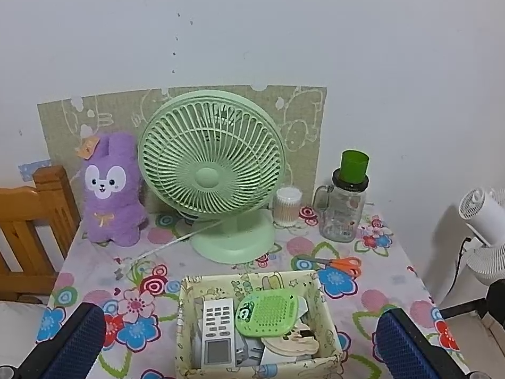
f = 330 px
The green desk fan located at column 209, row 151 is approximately 0.21 m in width.
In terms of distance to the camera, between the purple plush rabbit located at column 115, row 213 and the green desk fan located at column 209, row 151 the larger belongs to the purple plush rabbit.
